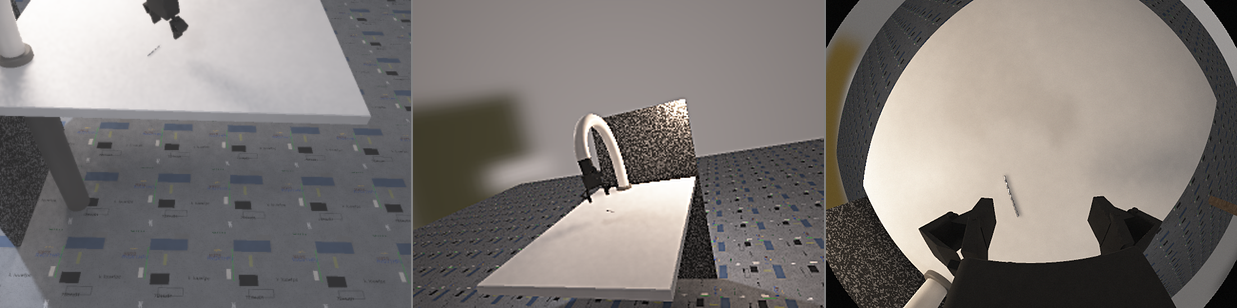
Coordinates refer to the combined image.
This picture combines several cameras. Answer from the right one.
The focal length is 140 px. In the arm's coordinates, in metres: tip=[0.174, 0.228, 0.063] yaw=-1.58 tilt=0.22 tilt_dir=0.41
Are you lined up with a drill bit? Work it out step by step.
Drill bit: pixel (1011, 198)
Spot straight below the gripper: (1044, 184)
Offset right in the image ~ -0.040 m
Offset up in the image ~ -0.020 m
Image right, in the arm's axes = (cos(yaw), sin(yaw)) = (cos(-1.58), sin(-1.58)) = (-0.009, -1.000)
Image up, in the arm's axes = (-sin(yaw), cos(yaw)) = (1.000, -0.009)
Move = offset right * image right + offset up * image up = -0.040 * (-0.009, -1.000) + (-0.020) * (1.000, -0.009) = (-0.020, 0.040) m
Goal = tip + move = (0.174, 0.228) + (-0.020, 0.040) = (0.154, 0.268) m
Length of the move = sqrt((-0.020)**2 + 0.040**2) = 0.045 m
Lined up (within 0.02 m)? 0.045 >= 0.02, so no
